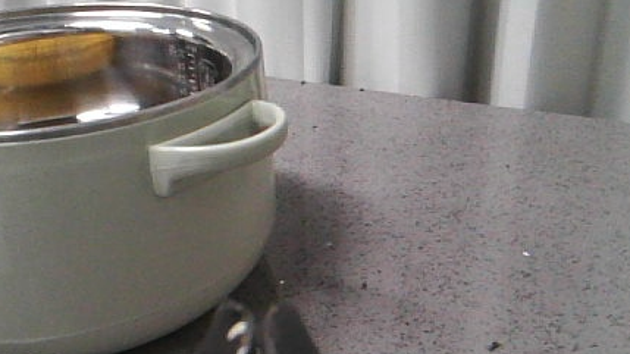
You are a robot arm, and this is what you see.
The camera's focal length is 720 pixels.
Out of the handle near (241, 135) and the pot near (38, 187), which is larger in reality? The pot.
What displacement of the handle near (241, 135), in camera-frame left/right, up/down and forward/back, would make it coincide with the pot near (38, 187)? Measure in inches. 3.3 inches to the left, then 0.9 inches down, then 1.4 inches back.
